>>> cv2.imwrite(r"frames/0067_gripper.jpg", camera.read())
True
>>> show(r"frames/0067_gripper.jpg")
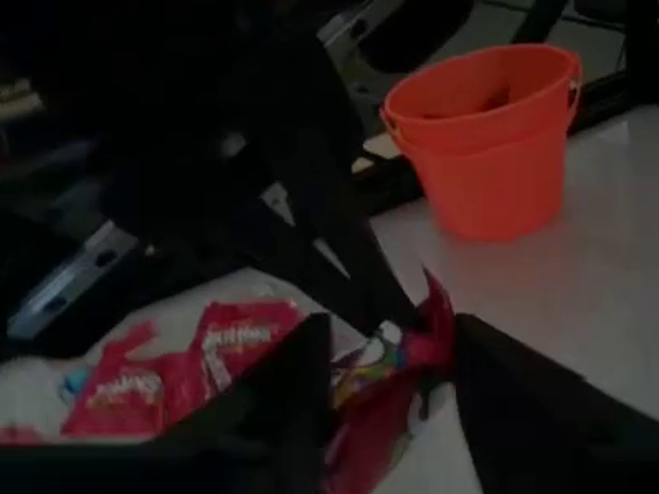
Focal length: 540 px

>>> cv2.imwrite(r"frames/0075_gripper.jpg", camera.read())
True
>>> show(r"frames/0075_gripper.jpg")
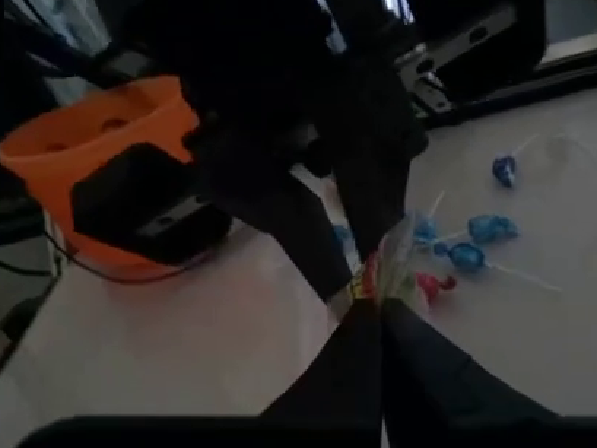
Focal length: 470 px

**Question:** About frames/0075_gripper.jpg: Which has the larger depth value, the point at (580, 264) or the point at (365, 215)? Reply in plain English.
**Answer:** That's the point at (580, 264).

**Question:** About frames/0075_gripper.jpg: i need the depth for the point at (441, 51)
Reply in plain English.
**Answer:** 16.9cm or so.

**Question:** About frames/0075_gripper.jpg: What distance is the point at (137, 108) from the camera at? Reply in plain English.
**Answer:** It's about 51.6cm away.

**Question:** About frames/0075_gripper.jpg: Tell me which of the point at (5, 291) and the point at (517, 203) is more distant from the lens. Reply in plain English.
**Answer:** I think the point at (5, 291).

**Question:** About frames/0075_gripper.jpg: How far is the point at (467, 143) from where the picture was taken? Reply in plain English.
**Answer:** That's 49.9cm.

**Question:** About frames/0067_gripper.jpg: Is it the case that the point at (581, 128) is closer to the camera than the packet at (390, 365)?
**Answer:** no

